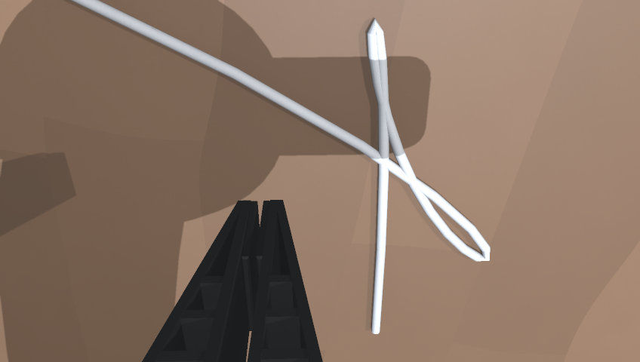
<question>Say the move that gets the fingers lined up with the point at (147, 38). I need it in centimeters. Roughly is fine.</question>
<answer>Left by 4cm and up by 2cm</answer>
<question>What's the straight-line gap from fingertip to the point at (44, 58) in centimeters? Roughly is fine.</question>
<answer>11cm</answer>
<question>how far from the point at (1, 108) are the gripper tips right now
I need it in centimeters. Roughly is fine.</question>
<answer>13cm</answer>
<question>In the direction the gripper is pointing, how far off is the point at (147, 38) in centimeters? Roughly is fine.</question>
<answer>8cm</answer>
